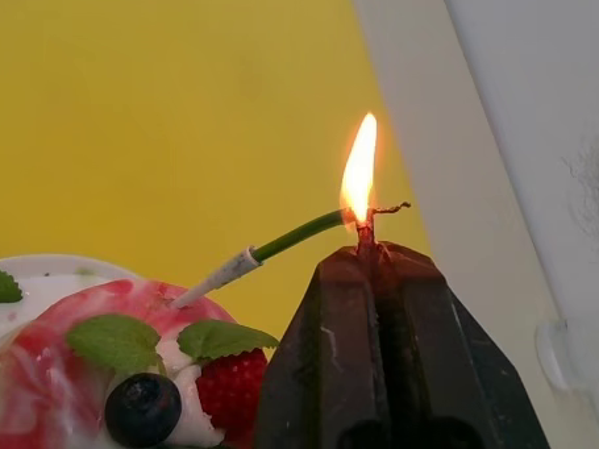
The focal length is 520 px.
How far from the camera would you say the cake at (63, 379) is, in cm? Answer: 10.9
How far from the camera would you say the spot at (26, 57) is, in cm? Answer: 20.4
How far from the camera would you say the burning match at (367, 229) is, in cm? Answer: 10.2
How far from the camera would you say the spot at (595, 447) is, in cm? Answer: 52.0
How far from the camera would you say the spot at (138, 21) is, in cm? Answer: 25.3
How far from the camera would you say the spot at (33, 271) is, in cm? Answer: 16.6
